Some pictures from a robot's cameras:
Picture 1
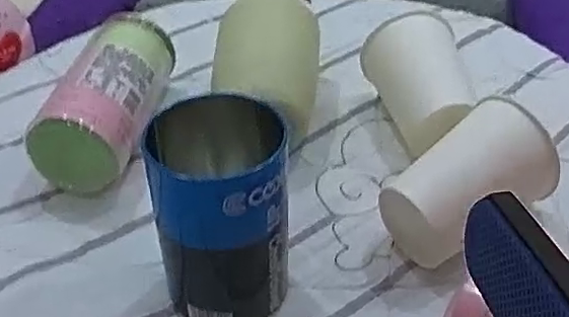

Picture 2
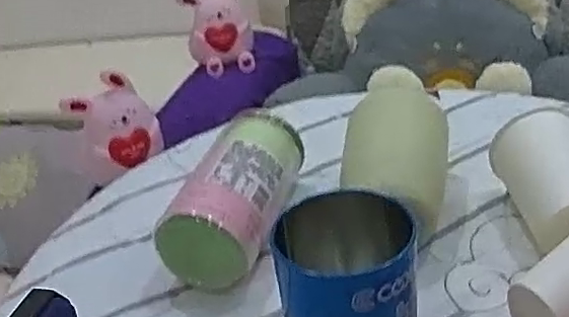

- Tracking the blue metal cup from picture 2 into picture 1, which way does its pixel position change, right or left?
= left
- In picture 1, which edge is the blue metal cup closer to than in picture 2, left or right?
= left
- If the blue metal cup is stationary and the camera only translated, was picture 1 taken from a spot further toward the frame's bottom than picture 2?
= yes
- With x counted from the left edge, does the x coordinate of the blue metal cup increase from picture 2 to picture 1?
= no
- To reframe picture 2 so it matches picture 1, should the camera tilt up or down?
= down
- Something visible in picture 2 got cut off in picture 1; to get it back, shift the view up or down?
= up
